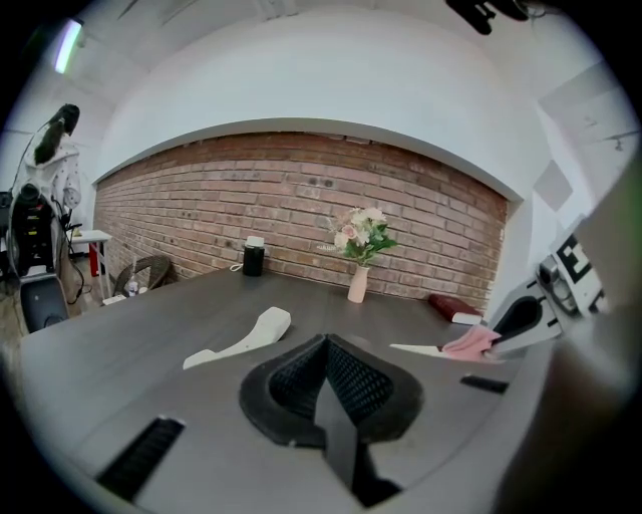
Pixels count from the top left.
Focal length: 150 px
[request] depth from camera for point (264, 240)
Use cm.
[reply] 68.4
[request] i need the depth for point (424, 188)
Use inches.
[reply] 23.3
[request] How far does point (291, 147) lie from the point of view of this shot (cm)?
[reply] 62.1
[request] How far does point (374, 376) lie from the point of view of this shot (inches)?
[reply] 2.3
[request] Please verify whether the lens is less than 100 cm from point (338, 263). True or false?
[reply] True.
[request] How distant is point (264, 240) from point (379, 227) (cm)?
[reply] 51.0
